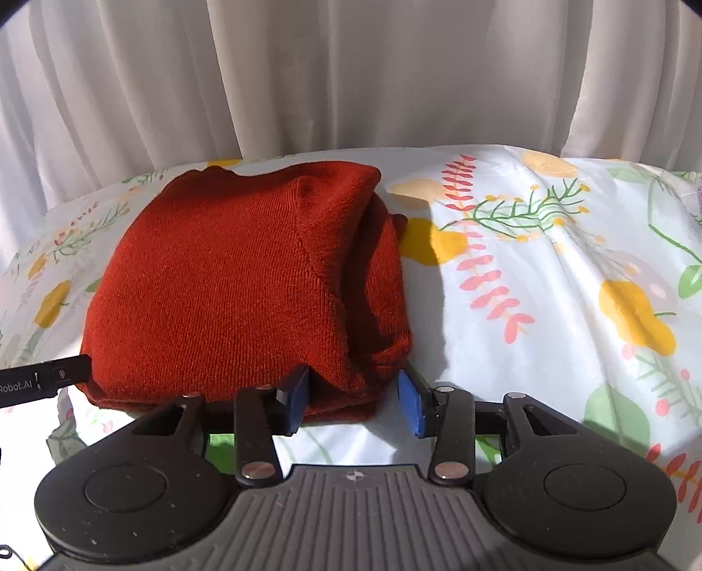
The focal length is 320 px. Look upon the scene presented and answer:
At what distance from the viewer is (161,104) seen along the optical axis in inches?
15.32

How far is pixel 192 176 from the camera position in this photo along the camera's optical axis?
1.037 feet

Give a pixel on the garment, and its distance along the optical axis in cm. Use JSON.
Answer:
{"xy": [246, 286], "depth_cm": 18.0}

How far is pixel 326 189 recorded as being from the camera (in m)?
0.244

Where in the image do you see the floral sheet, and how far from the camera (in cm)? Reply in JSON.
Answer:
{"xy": [549, 286], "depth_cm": 20.6}

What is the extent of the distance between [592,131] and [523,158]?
0.174 m

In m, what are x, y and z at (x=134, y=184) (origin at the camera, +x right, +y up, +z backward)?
(-0.372, 0.196, -0.453)

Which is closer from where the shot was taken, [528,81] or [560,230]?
[560,230]

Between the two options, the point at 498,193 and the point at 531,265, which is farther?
the point at 498,193

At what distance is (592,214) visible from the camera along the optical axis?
25.4 centimetres

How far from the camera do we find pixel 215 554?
3.5 centimetres

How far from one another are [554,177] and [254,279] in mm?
325

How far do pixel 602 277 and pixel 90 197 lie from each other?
776 millimetres

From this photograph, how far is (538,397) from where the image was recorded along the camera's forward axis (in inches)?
6.18

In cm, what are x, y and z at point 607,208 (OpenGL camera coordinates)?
(26.5, 9.3, -25.4)

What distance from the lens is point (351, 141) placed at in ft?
1.483

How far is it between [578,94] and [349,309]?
0.461m

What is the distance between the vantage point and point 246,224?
22.0 centimetres

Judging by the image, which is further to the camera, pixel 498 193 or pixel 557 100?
pixel 557 100
